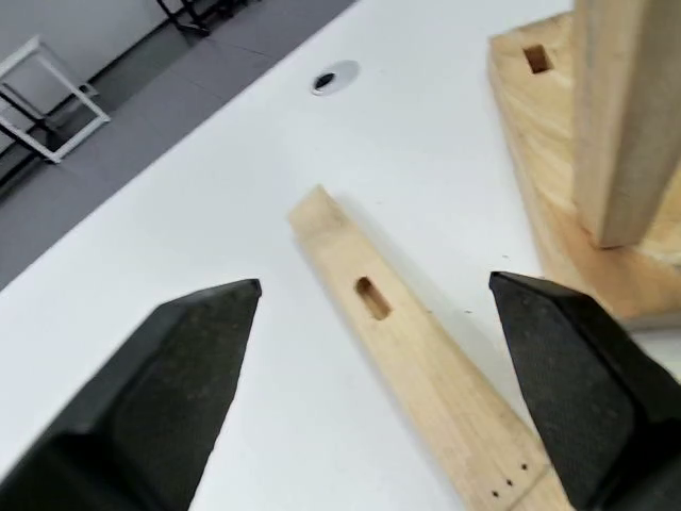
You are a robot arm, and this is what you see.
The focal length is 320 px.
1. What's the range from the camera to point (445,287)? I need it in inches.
7.7 inches
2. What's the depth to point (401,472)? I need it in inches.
6.0 inches
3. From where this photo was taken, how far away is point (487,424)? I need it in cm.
13.4 centimeters
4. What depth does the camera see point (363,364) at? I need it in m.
0.187 meters
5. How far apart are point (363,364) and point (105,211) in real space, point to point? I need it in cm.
39.1 centimeters
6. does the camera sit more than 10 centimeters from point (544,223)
yep
